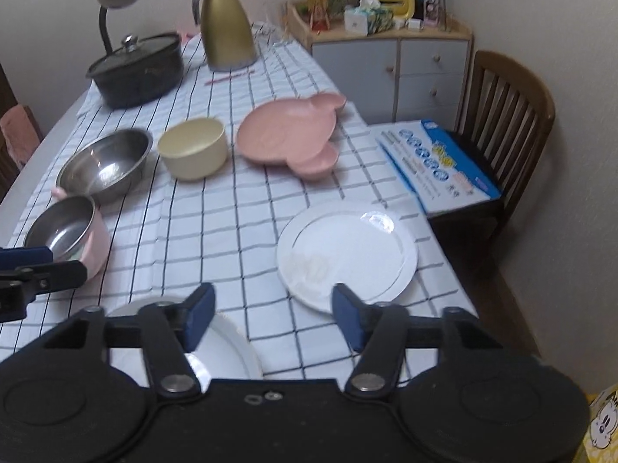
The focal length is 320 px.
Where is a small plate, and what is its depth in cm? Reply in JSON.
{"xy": [357, 244], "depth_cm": 36.3}
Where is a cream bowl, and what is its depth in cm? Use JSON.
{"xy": [197, 160], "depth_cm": 45.5}
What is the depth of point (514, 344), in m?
0.86
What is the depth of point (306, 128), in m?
0.54
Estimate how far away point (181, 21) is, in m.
1.04
